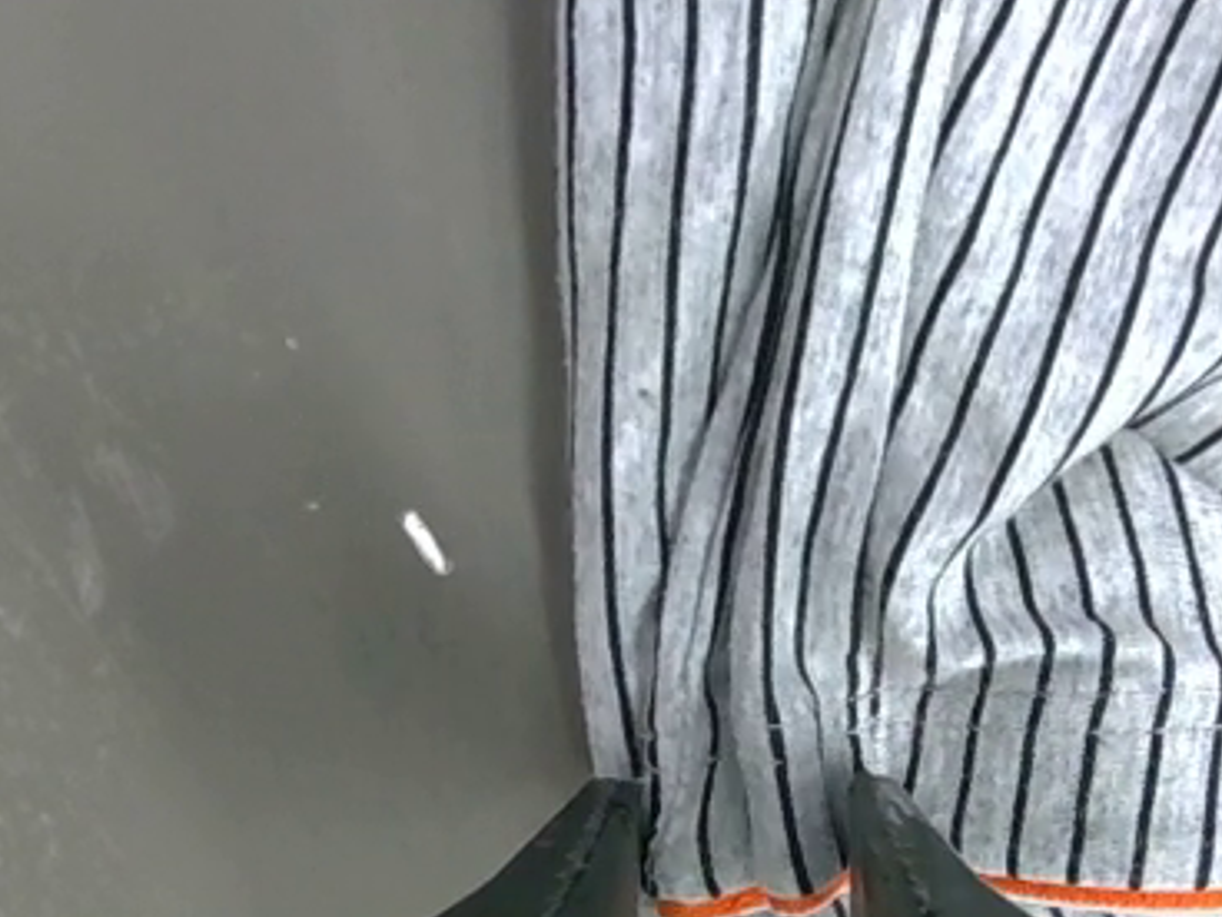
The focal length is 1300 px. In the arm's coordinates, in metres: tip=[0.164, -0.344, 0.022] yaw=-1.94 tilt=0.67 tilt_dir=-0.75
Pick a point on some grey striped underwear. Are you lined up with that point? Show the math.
Grey striped underwear: pixel (967, 151)
Spot straight below the gripper: (739, 810)
Offset right in the picture ≈ 0.026 m
Offset up in the picture ≈ 0.072 m
Picture right, in the arm's axes = (cos(yaw), sin(yaw)) = (cos(-1.94), sin(-1.94)) = (-0.361, -0.933)
Picture up, in the arm's axes = (-sin(yaw), cos(yaw)) = (0.933, -0.361)
Move = offset right × picture right + offset up × picture up = 0.026 × (-0.361, -0.933) + 0.072 × (0.933, -0.361) = (0.058, -0.050) m
Target = tip + move = (0.164, -0.344) + (0.058, -0.050) = (0.222, -0.394) m
Length of the move = √(0.058² + (-0.050)²) = 0.077 m
Lined up (within 0.02 m)? 0.077 ≥ 0.02, so no
